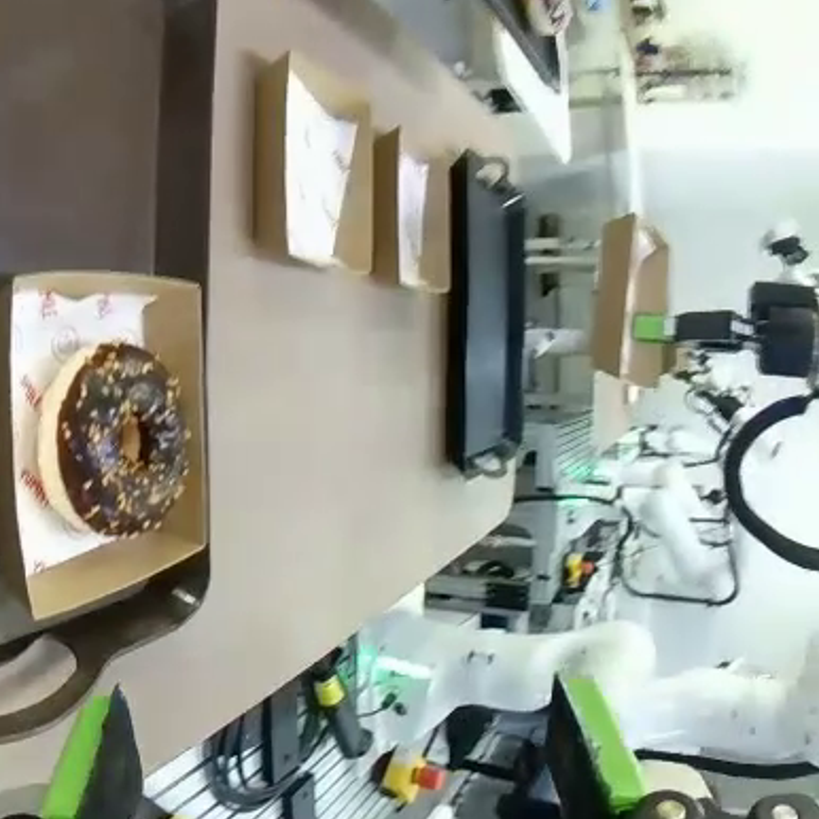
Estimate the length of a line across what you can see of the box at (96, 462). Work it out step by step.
True size ~ 15.5 cm
Edges: (90, 273), (101, 604)
Apparent size = sqrt((101 - 90)**2 + (604 - 273)**2) = 331 px
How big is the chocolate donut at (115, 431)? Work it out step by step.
True size ~ 8.9 cm
Edges: (113, 344), (113, 535)
Apparent size = 535 - 344 = 191 px
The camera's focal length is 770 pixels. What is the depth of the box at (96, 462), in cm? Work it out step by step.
Distance from the camera = focal length * true size / apparent size = 770 * 15.5 / 331 = 36.1 cm
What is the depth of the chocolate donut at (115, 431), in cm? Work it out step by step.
Distance from the camera = focal length * true size / apparent size = 770 * 8.9 / 191 = 35.9 cm
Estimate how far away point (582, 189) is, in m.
4.135
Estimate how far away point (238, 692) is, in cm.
51.4
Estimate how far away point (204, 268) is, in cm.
41.1
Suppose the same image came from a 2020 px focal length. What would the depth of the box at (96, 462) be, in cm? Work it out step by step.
Distance from the camera = focal length * true size / apparent size = 2020 * 15.5 / 331 = 94.6 cm
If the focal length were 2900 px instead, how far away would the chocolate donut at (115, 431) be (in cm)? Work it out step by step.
Distance from the camera = focal length * true size / apparent size = 2900 * 8.9 / 191 = 135.1 cm
